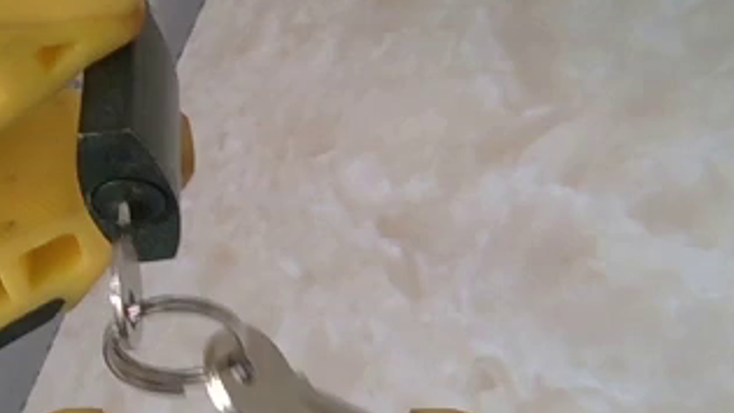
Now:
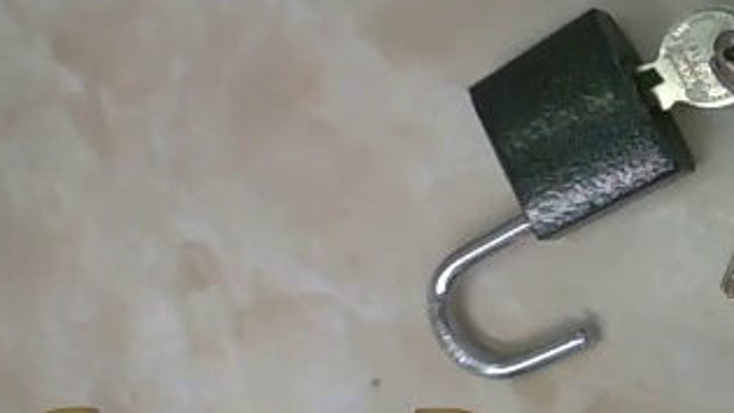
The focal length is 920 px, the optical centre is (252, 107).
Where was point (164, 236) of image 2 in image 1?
[461, 354]
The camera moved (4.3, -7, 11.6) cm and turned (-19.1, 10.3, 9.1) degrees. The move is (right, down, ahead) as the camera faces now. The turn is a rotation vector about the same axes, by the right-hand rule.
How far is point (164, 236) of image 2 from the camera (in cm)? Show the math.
Match in image 1: (461, 354)
Lens distortion: small
With the camera's turn undone = (461, 354) rotated by (19.1, -10.3, -9.1) degrees = (299, 19)
Disparity in y = 19 − 236 = -217 px
Pixels from centre = 19 − 107 = -88 px
Depth = (focal length × move down − pixels from centre × move ahead) ÷ disparity = (920 × (-7) − (-88) × 11.6) ÷ (-217) = (-6440 − (-1020.8)) ÷ (-217) = -5419.2 ÷ (-217) = 25.0 cm
